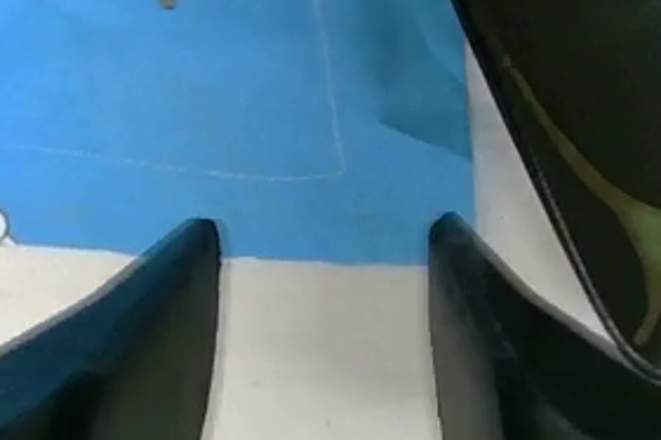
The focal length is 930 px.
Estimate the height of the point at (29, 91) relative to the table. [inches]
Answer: Roughly 0.0 in
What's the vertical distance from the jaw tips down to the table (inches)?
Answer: Roughly 2.0 in
